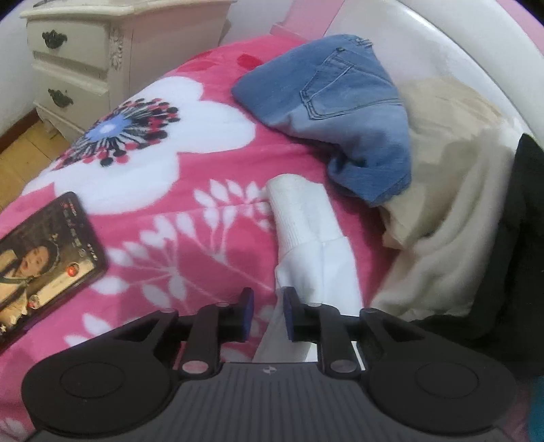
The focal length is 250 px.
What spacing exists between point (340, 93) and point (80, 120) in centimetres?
71.4

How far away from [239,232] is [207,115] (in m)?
0.142

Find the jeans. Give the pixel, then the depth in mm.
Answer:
(339,108), 231 mm

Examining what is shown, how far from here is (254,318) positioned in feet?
0.533

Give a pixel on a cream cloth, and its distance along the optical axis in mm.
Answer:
(452, 190), 172 mm

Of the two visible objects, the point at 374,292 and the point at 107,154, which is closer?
the point at 107,154

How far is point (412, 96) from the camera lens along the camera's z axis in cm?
26.7

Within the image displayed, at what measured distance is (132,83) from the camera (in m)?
0.443

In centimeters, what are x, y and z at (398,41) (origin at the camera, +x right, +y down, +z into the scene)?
(28.6, -42.9, 39.3)

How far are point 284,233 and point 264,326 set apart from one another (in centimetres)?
6.6

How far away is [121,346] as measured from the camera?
6.0cm

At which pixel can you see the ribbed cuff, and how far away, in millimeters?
(292, 210), 185 millimeters

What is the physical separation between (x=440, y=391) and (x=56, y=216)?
22.1 cm

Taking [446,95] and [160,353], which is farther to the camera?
[446,95]

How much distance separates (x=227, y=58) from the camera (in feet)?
1.058

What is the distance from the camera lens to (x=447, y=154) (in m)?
0.192

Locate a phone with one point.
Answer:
(44, 258)

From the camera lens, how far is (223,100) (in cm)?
26.5

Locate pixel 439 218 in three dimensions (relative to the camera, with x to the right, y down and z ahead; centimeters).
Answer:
(14.0, -1.2, 17.8)

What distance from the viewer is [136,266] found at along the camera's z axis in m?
0.148

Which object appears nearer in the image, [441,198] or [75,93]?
[441,198]
